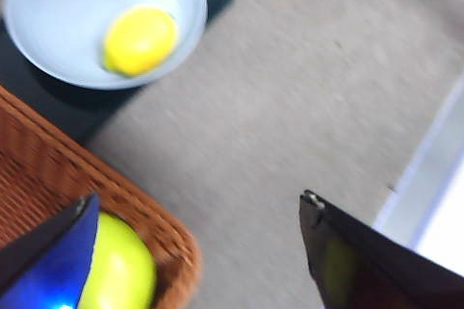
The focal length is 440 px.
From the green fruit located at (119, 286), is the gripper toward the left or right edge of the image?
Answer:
right
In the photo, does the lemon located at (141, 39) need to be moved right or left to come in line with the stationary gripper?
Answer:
right
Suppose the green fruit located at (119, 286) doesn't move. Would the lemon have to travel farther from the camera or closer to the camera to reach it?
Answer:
closer
